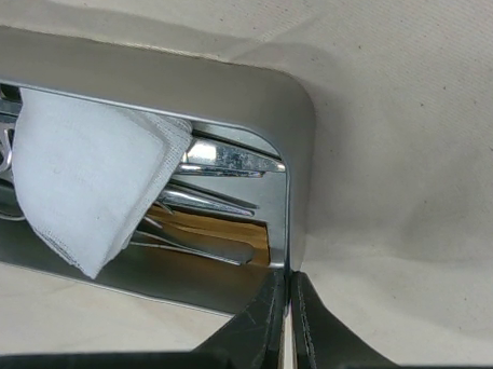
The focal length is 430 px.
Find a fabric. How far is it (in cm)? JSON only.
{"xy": [93, 163], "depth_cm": 13.1}
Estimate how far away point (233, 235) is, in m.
0.16
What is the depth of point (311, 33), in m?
0.11
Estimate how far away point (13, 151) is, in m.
0.14
